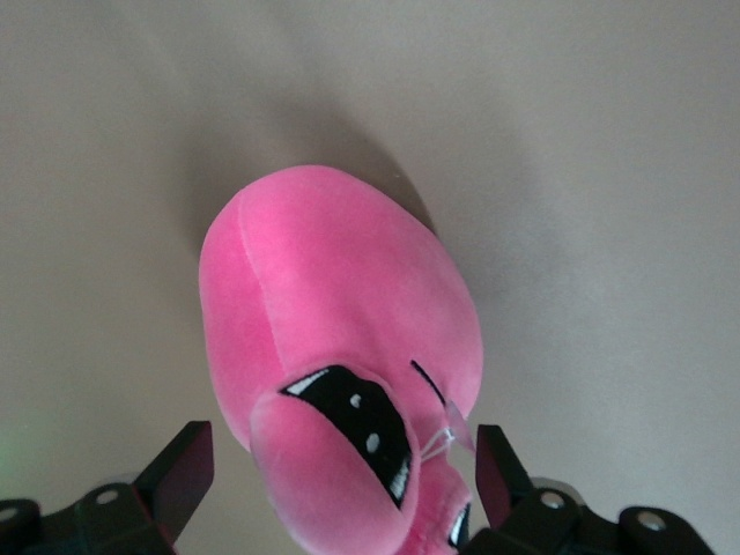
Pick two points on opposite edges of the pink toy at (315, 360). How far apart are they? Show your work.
True span ≈ 12.3 cm
Endpoints: (209, 360), (481, 360)
Span in pixels = 481 - 209 = 272 px
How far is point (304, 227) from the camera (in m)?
0.184
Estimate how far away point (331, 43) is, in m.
0.228
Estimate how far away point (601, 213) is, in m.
0.267
